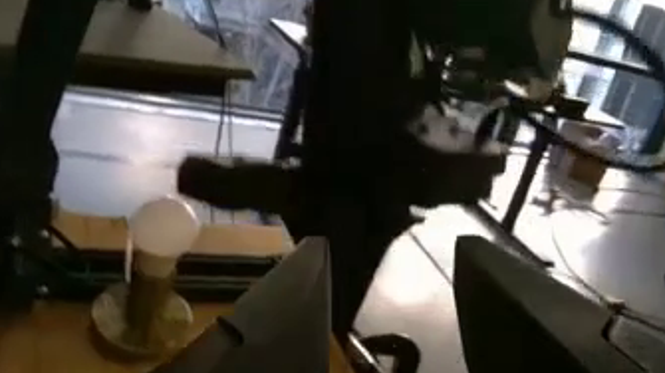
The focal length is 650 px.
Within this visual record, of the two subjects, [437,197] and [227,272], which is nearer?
[437,197]

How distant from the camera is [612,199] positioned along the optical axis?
4.46 meters

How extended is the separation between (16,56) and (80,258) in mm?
259

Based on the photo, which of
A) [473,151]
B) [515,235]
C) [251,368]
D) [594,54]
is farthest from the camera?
[594,54]

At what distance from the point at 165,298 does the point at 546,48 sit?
1.500ft

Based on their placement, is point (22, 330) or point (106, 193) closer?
point (22, 330)

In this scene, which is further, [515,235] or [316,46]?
[515,235]

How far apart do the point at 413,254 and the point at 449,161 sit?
2.73 m

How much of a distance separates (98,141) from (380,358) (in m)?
2.66

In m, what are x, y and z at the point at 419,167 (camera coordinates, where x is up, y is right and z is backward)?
(0.009, 0.042, -0.308)

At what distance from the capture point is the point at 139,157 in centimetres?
301.5

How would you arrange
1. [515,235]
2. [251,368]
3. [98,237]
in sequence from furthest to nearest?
[515,235]
[98,237]
[251,368]

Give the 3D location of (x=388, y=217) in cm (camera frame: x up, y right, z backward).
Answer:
(-1.6, 3.0, -34.1)

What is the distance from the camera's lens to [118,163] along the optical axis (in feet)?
9.48

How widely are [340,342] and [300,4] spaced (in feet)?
10.30

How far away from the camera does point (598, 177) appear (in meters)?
4.75

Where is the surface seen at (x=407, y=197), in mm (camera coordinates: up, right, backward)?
(-5, 39, -330)

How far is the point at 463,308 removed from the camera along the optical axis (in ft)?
0.33

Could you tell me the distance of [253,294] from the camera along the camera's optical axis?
3.23 inches

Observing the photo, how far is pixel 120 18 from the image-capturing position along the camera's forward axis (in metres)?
1.23

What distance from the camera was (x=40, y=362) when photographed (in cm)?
58.1

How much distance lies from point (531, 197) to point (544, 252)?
721 mm

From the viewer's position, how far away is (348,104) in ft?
1.06
